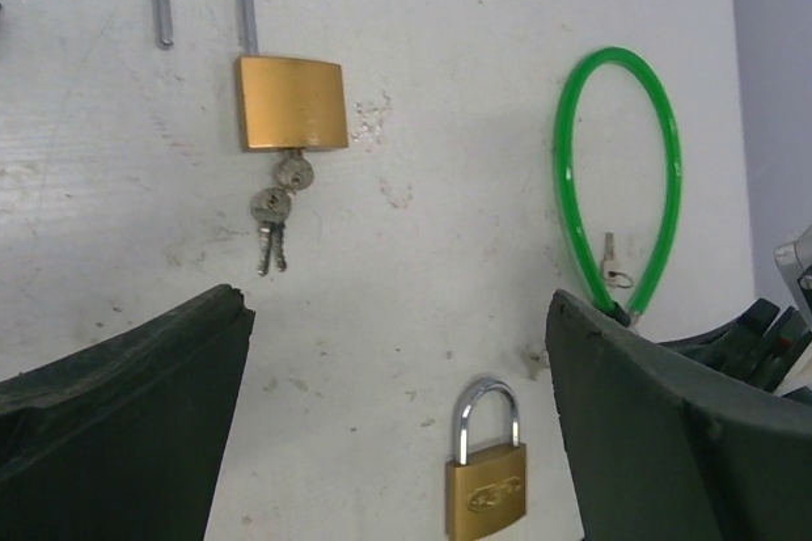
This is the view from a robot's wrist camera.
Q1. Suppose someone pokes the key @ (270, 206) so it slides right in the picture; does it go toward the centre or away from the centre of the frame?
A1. toward the centre

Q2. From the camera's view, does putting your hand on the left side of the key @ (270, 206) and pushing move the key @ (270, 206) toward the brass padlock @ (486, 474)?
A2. yes

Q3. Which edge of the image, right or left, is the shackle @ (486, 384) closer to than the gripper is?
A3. right

